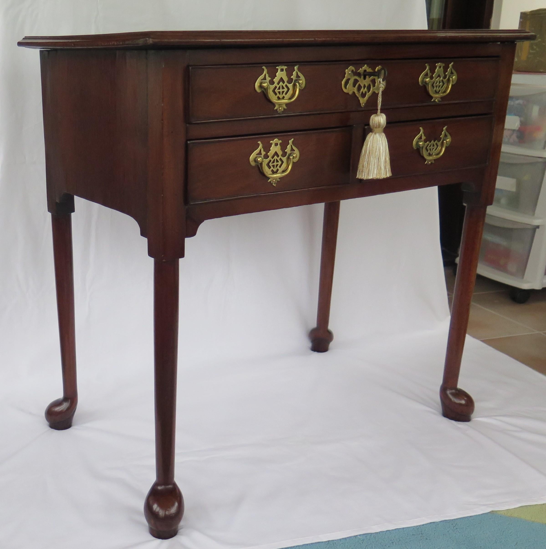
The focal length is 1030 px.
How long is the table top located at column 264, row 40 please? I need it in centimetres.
80 cm

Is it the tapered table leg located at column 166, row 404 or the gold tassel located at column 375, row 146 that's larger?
The tapered table leg

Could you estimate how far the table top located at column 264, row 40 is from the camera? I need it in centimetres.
157 cm

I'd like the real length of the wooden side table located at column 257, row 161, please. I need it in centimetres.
77 cm

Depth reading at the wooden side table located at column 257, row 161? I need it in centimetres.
164 cm

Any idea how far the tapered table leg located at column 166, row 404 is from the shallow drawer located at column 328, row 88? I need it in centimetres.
58 cm

